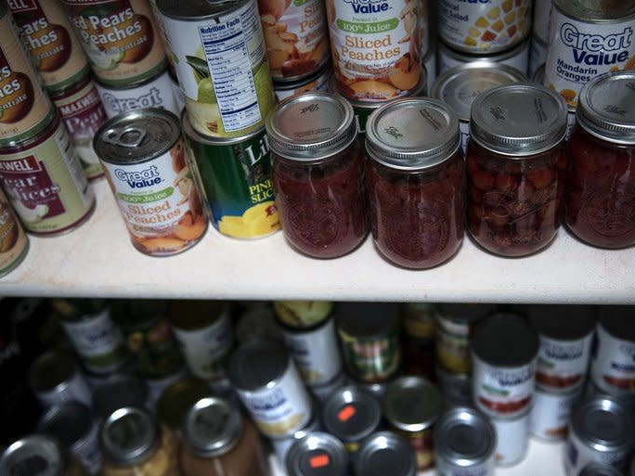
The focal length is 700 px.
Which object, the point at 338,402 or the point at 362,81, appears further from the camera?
the point at 338,402

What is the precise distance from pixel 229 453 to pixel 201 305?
0.88 feet

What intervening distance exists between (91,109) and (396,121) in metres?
0.46

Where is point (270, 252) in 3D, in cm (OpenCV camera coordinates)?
(-6, 2, 94)

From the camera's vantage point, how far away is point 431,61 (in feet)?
3.28

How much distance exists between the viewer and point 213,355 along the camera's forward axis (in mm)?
1298

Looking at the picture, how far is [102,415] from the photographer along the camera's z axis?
1.36m

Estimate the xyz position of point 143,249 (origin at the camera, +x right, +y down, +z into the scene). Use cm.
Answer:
(-24, 2, 95)

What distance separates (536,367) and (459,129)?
59 cm

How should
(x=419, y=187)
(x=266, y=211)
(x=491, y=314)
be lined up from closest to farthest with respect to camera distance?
(x=419, y=187) < (x=266, y=211) < (x=491, y=314)

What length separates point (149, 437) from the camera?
1.17 m

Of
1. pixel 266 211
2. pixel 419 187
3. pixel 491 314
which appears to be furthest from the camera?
pixel 491 314

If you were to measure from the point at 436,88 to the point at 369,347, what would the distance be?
49 cm

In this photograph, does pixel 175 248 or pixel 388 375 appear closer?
pixel 175 248

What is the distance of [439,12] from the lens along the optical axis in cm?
94

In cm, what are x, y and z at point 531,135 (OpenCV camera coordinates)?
(23, -11, 75)

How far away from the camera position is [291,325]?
1.18m

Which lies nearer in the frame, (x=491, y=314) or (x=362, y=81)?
(x=362, y=81)

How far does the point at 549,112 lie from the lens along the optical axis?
2.55 feet

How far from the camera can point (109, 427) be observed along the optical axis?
3.95ft

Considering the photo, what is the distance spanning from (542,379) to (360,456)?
0.34m

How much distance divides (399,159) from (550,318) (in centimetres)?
56

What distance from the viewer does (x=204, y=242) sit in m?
0.96
